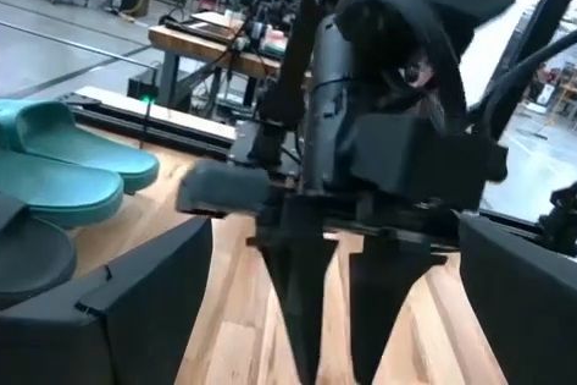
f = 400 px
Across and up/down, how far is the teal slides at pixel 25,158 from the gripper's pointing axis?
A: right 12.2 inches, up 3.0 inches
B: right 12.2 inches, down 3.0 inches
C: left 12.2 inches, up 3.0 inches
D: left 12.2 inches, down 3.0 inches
D

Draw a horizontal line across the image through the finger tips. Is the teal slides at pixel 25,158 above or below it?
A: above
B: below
A

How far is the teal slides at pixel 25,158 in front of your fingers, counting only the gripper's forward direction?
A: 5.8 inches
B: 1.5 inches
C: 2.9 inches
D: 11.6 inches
D

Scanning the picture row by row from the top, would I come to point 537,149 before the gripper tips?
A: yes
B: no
A

